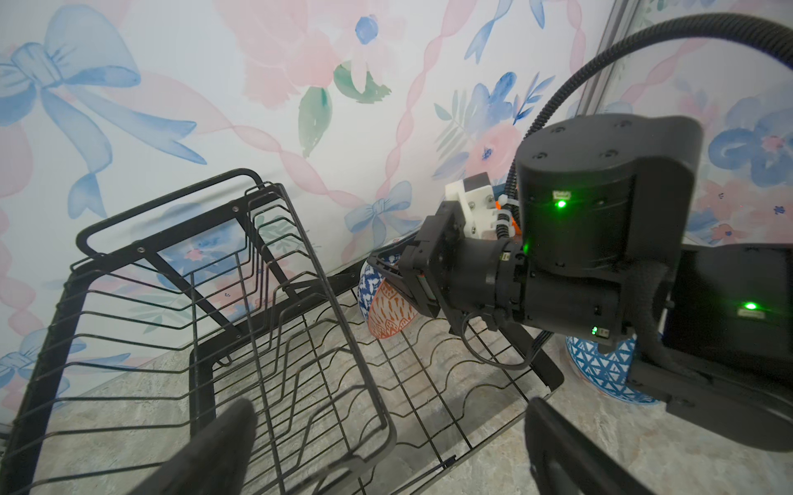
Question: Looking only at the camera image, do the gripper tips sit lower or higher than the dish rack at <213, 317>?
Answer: lower

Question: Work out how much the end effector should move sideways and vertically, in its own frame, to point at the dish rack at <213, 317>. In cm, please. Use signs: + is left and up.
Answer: +23.5, -15.0

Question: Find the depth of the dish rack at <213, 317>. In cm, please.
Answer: 37.4

